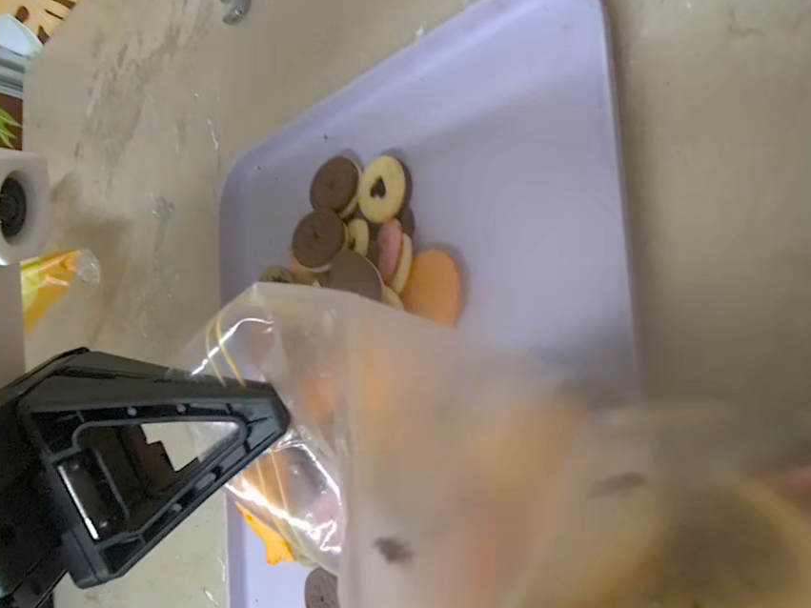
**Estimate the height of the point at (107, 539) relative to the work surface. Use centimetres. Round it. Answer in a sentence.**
It's 14 centimeters up.

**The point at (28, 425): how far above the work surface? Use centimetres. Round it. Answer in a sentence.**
It's 17 centimeters up.

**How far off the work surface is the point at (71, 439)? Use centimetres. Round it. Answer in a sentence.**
Its height is 16 centimeters.

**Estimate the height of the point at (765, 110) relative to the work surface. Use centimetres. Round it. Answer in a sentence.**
It's 0 centimeters up.

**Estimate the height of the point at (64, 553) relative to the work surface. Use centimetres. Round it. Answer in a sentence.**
Its height is 15 centimeters.

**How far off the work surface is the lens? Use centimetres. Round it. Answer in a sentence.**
The camera is at 23 centimeters.

